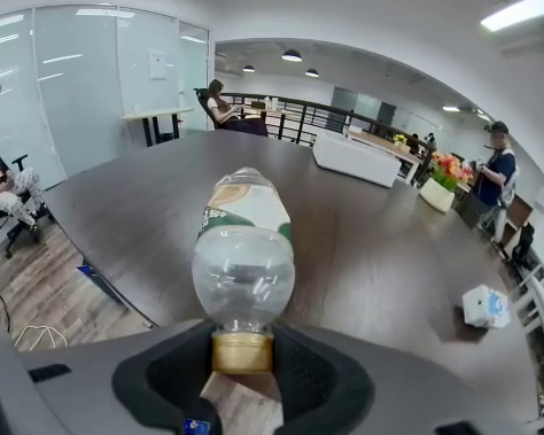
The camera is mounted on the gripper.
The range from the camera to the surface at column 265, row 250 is 4.3 inches.
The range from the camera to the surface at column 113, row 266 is 5.5 inches.
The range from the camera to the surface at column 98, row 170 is 12.7 inches.
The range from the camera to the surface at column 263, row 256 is 4.2 inches.
